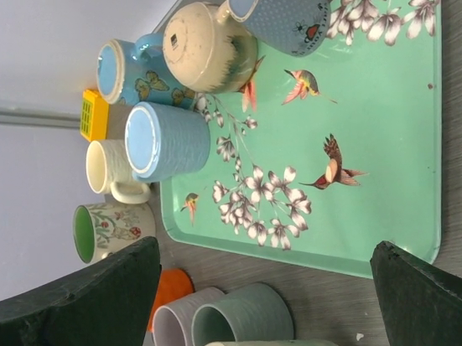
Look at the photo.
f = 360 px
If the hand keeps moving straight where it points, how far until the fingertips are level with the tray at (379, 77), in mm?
Close to 222 millimeters.
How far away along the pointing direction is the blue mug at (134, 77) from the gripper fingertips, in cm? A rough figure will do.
About 34 centimeters.
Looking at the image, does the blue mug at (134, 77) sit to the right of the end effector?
no
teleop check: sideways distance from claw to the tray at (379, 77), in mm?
For the tray at (379, 77): 103 millimeters right.
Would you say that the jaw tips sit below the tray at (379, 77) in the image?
Yes.
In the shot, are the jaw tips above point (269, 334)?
Yes.
